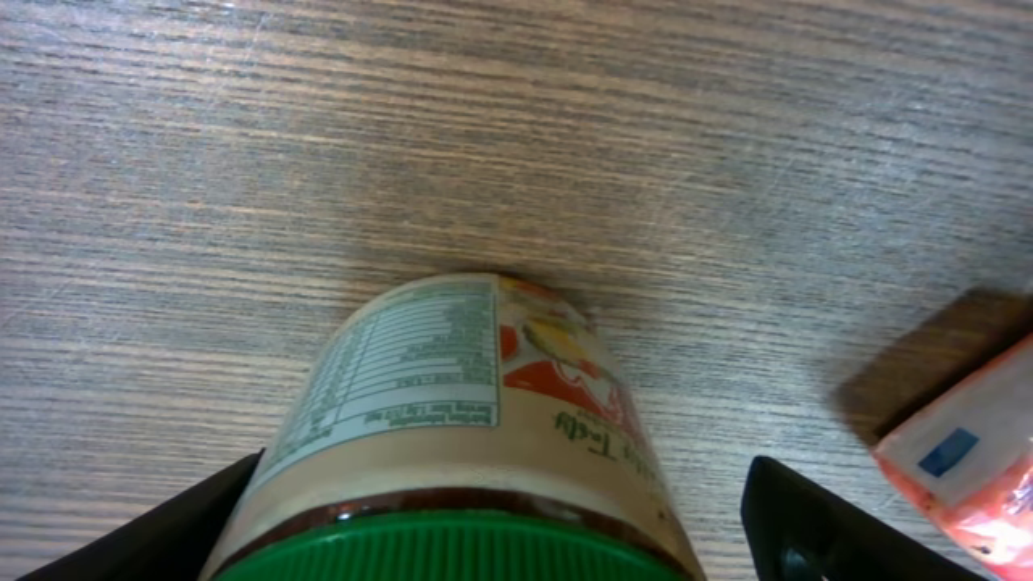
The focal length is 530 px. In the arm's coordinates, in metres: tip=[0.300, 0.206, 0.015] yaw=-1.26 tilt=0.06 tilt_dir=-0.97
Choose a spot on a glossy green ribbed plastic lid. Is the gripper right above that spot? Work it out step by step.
Glossy green ribbed plastic lid: at (436, 546)
Going straight down, the gripper lands at: (504, 394)
Error right in the image ≈ -0.009 m
Error up in the image ≈ 0.026 m (as if seen from straight overhead; perspective puts the point's pixel below the landing spot)
Image right, in the arm's axes = (cos(yaw), sin(yaw)) = (cos(-1.26), sin(-1.26)) = (0.306, -0.952)
Image up, in the arm's axes = (-sin(yaw), cos(yaw)) = (0.952, 0.306)
Move = error right × image right + error up × image up = -0.009 × (0.306, -0.952) + 0.026 × (0.952, 0.306) = (0.022, 0.017) m
New position = tip + move = (0.300, 0.206) + (0.022, 0.017) = (0.322, 0.223) m
Distance to move = √(0.022² + 0.017²) = 0.028 m
Lined up (within 0.02 m)? 0.028 ≥ 0.02, so no
